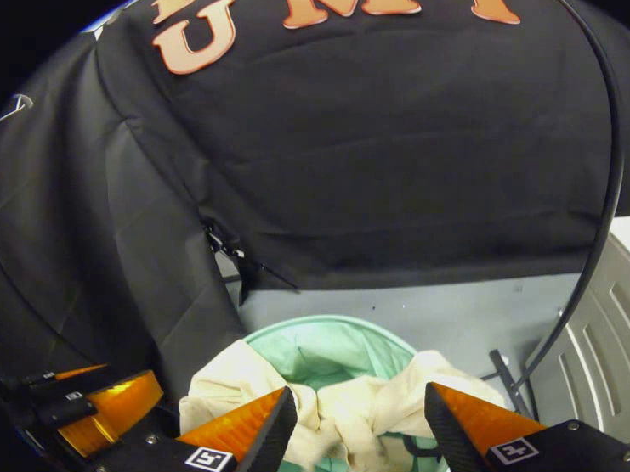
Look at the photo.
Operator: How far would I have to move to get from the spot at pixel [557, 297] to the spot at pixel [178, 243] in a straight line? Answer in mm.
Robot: 1431 millimeters
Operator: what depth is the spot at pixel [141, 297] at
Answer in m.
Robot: 0.710 meters
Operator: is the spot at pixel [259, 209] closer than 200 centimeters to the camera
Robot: Yes
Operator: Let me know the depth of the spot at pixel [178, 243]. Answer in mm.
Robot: 846 millimeters
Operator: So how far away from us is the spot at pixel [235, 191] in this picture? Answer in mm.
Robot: 940 millimeters
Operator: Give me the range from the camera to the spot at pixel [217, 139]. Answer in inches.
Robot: 32.1 inches
